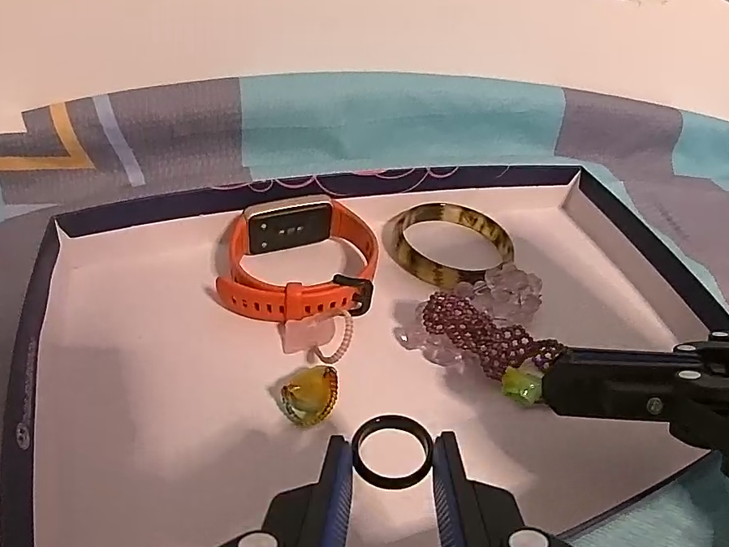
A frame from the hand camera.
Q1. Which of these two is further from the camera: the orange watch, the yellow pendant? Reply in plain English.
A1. Probably the orange watch.

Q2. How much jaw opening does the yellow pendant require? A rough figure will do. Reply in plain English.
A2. My estimate is 2cm.

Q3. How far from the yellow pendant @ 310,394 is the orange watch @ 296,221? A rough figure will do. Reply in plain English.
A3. About 9cm.

